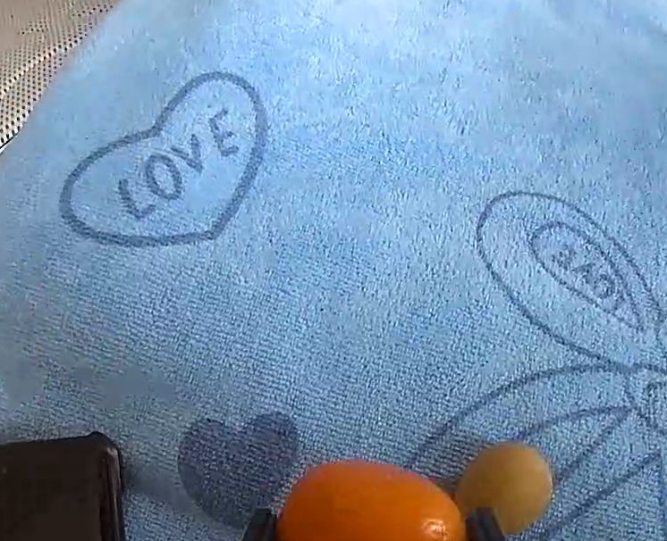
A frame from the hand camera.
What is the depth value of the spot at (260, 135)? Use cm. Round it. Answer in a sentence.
The distance from the camera to the spot at (260, 135) is 20 cm.
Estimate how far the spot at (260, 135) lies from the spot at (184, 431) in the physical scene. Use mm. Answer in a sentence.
A straight line from the spot at (184, 431) to the spot at (260, 135) would be 106 mm long.
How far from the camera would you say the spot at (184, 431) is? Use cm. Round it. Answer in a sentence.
The distance from the camera to the spot at (184, 431) is 16 cm.
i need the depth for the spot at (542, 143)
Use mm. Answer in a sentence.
The spot at (542, 143) has a depth from the camera of 216 mm.
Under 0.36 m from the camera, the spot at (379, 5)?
Yes
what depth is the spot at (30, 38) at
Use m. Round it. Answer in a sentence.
Relative to the camera, the spot at (30, 38) sits at a depth of 0.96 m.
